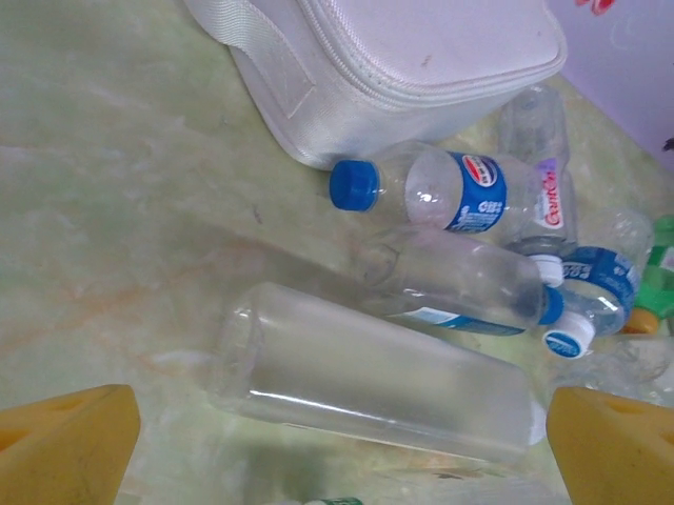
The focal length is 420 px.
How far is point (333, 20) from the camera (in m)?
0.189
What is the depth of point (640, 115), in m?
0.555
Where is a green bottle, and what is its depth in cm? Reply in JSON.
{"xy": [654, 305], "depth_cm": 39.0}
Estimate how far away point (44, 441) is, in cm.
6.5
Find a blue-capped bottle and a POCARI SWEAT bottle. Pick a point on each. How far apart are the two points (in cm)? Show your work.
Blue-capped bottle: pixel (417, 183), depth ≈ 25.1 cm
POCARI SWEAT bottle: pixel (602, 270), depth ≈ 31.4 cm
Gap in the image plane ≈ 16.5 cm
Depth gap = 31.4 − 25.1 = 6.3 cm
Distance = √(gap in the image plane² + depth gap²) = √(16.5² + 6.3²) = 17.7 cm
